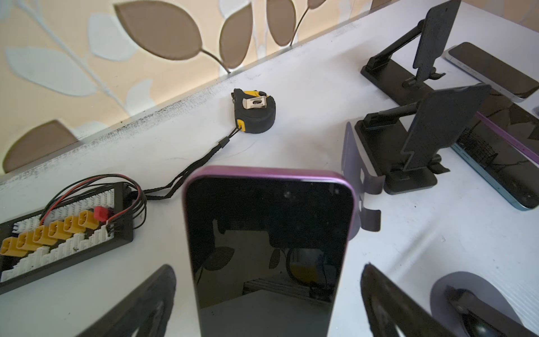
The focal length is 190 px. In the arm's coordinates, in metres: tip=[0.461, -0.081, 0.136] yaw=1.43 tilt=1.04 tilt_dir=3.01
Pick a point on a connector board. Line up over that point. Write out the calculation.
Connector board: at (58, 227)
Spot straight below the gripper: (267, 276)
Gap right in the image ≈ -0.220 m
Gap up in the image ≈ 0.052 m
Image right, in the arm's axes = (cos(yaw), sin(yaw)) = (cos(1.43), sin(1.43)) = (0.140, 0.990)
Image up, in the arm's axes = (-sin(yaw), cos(yaw)) = (-0.990, 0.140)
Move = gap right × image right + gap up × image up = -0.220 × (0.140, 0.990) + 0.052 × (-0.990, 0.140) = (-0.082, -0.211) m
New position = tip + move = (0.461, -0.081) + (-0.082, -0.211) = (0.379, -0.292) m
Length of the move = √((-0.082)² + (-0.211)²) = 0.226 m
Lined up to begin with (within 0.02 m)? 0.226 ≥ 0.02, so no
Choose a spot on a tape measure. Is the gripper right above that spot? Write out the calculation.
Tape measure: at (255, 112)
Spot straight below the gripper: (267, 276)
Gap right in the image ≈ -0.017 m
Gap up in the image ≈ 0.200 m
Image right, in the arm's axes = (cos(yaw), sin(yaw)) = (cos(1.43), sin(1.43)) = (0.140, 0.990)
Image up, in the arm's axes = (-sin(yaw), cos(yaw)) = (-0.990, 0.140)
Move = gap right × image right + gap up × image up = -0.017 × (0.140, 0.990) + 0.200 × (-0.990, 0.140) = (-0.200, 0.011) m
New position = tip + move = (0.461, -0.081) + (-0.200, 0.011) = (0.261, -0.070) m
Length of the move = √((-0.200)² + 0.011²) = 0.200 m
Lined up (within 0.02 m)? 0.200 ≥ 0.02, so no
